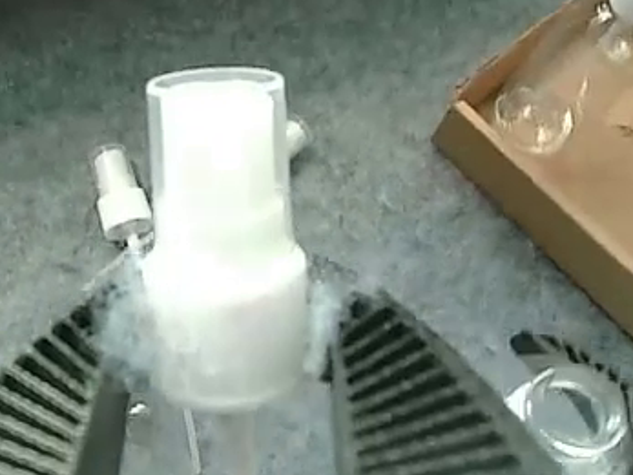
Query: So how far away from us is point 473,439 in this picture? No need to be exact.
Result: 98 millimetres
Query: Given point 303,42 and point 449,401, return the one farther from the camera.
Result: point 303,42
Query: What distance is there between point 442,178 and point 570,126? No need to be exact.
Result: 71 millimetres
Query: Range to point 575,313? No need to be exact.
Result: 393 millimetres
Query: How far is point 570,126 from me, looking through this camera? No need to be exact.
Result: 420 millimetres
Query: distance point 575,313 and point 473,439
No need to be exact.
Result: 311 millimetres
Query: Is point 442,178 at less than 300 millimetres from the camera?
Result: no
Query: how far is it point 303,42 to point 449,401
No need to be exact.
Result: 334 millimetres
